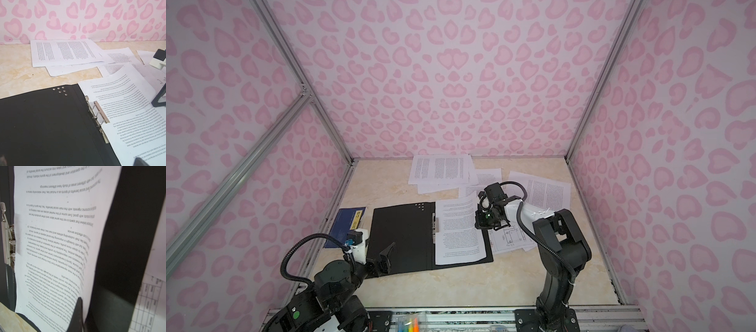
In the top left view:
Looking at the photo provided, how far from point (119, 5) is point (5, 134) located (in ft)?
2.263

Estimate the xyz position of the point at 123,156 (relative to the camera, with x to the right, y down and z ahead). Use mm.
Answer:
(88, 154, 297)

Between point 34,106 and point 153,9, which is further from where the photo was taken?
point 153,9

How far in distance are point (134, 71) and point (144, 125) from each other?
0.808ft

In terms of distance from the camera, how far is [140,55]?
0.669 meters

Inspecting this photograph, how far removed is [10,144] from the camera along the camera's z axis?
0.265 metres

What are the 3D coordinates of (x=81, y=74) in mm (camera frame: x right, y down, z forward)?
(-9, -27, 487)

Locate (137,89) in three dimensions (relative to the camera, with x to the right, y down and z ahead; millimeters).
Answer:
(184, 23, 475)

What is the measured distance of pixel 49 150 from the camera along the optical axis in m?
0.272

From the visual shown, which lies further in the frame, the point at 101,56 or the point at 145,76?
the point at 101,56

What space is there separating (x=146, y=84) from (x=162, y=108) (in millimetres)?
104

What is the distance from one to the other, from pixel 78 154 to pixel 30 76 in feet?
0.925

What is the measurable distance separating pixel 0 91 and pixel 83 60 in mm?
330

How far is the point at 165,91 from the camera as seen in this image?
37.2cm

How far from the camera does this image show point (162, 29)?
33.32 inches

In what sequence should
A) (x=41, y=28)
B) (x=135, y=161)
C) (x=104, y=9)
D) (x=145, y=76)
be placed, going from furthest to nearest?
(x=104, y=9), (x=41, y=28), (x=145, y=76), (x=135, y=161)

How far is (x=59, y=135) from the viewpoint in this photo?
29.9cm

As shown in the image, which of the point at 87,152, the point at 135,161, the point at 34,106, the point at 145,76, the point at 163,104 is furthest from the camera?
the point at 145,76

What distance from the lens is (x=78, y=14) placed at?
0.622 m

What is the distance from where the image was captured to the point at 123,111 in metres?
0.391

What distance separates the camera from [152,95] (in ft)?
1.544

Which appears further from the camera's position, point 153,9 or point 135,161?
point 153,9
